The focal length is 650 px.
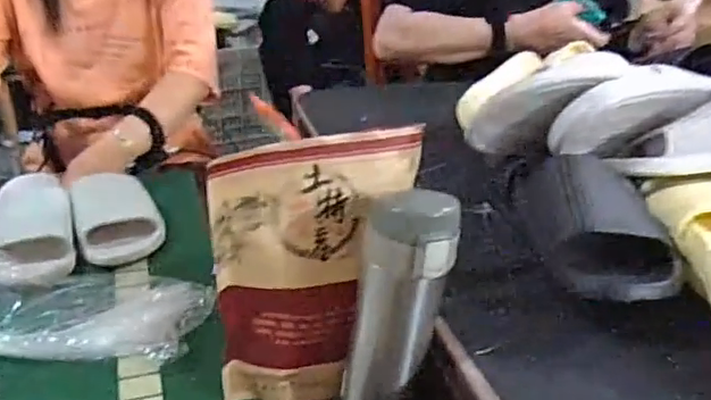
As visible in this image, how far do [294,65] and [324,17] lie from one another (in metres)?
0.195

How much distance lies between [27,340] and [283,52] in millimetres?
1895

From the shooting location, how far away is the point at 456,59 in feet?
3.546

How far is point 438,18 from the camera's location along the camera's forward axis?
1.061m

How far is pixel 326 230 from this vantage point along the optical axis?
51.0cm

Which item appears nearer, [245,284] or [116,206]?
[245,284]

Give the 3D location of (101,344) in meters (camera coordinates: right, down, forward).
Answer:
(-0.245, 0.139, 0.592)

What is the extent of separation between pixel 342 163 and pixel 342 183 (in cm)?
1.6

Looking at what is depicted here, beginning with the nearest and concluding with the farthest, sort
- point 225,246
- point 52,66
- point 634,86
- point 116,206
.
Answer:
point 225,246, point 634,86, point 116,206, point 52,66

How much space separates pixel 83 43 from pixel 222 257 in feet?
2.403

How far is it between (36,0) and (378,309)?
0.849 metres

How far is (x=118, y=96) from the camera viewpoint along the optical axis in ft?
3.610

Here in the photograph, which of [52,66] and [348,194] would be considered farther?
[52,66]

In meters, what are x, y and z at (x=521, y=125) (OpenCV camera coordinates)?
(0.151, -0.067, 0.624)

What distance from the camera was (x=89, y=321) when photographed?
62.9 centimetres

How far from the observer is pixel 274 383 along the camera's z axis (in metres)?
0.558

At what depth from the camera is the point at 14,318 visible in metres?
0.607

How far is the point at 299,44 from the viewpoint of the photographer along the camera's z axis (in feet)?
7.797

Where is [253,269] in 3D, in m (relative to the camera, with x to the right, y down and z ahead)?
(-0.083, 0.057, 0.508)

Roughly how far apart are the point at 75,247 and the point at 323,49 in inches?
70.37

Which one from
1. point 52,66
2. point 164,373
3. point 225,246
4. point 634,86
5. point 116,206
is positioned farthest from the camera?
point 52,66

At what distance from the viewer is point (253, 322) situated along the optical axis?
0.526m
